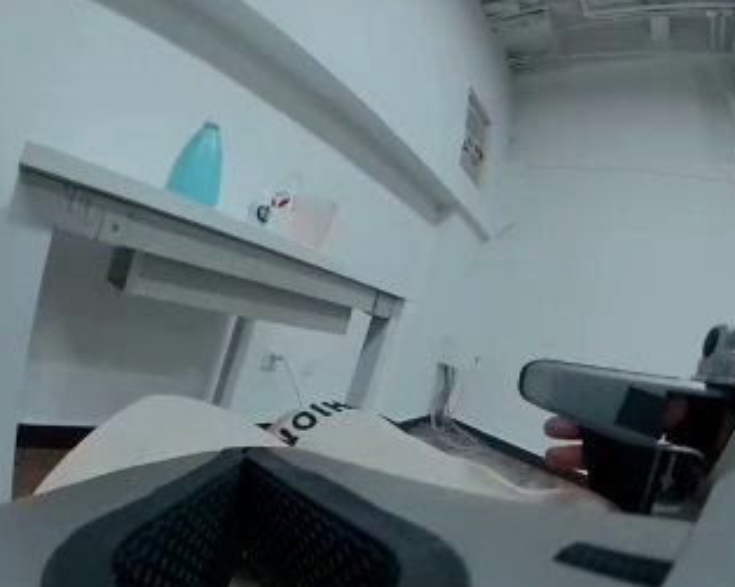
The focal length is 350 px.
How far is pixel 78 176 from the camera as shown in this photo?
253 mm

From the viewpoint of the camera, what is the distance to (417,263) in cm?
213.0

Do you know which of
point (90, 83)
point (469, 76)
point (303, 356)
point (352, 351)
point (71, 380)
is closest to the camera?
point (90, 83)

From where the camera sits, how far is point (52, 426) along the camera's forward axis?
0.70m

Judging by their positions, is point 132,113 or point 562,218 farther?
point 562,218

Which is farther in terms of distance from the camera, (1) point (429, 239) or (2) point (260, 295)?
(1) point (429, 239)

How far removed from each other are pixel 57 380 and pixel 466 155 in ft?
7.49

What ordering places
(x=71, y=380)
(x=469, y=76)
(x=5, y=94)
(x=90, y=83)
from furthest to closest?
(x=469, y=76) → (x=71, y=380) → (x=90, y=83) → (x=5, y=94)

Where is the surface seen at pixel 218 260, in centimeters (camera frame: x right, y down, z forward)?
(-19.5, -4.4, 44.2)

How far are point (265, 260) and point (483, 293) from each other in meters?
2.37

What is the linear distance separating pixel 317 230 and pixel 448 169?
1516mm

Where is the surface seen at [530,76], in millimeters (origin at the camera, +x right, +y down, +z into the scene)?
(1412, -1682, 2678)

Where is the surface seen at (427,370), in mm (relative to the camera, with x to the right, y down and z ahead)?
(395, 496, 2388)

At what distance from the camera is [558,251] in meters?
2.48

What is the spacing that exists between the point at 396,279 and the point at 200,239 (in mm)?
1605

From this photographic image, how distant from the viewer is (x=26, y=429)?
64.2 cm

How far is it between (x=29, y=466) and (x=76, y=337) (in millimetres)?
390

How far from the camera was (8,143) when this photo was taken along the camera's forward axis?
1.651 ft

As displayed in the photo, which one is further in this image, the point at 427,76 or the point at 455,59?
the point at 455,59

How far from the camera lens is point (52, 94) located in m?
0.56

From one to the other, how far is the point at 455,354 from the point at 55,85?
8.005 ft

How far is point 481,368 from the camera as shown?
259.3 cm

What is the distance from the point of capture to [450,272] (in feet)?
7.76
